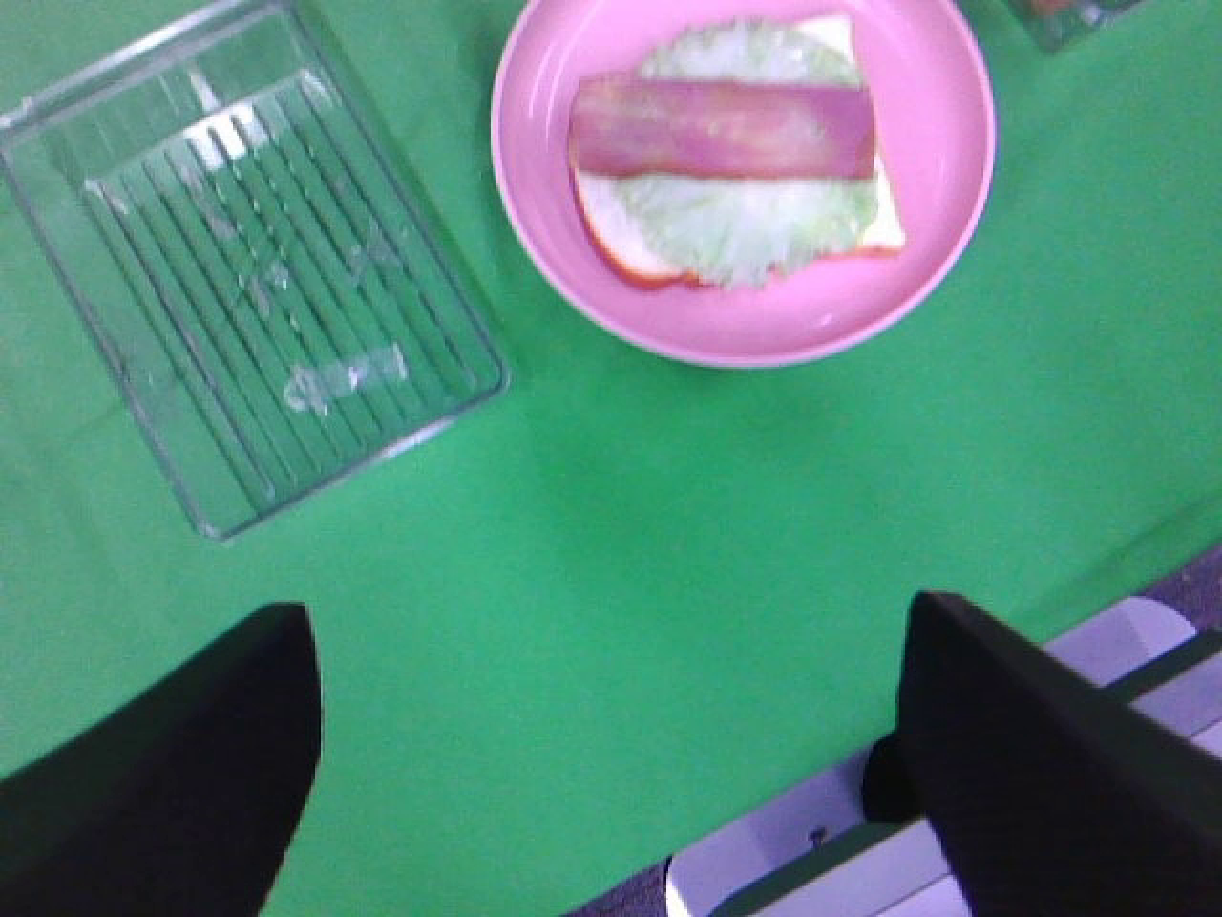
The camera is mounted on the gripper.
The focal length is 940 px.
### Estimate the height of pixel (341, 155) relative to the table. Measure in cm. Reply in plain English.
It's 0.0 cm up.

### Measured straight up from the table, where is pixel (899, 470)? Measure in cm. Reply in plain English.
Its height is 0.0 cm.

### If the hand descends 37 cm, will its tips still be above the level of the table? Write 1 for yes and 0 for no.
0

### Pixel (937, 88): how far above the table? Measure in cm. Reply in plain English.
It's 1.9 cm up.

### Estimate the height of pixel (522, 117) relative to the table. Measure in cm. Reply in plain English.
Its height is 1.8 cm.

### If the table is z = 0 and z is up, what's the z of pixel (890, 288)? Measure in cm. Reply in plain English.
It's 1.7 cm up.

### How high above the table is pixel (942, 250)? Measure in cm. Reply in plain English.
It's 2.5 cm up.

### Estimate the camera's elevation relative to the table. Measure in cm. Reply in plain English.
The camera is at 41.0 cm.

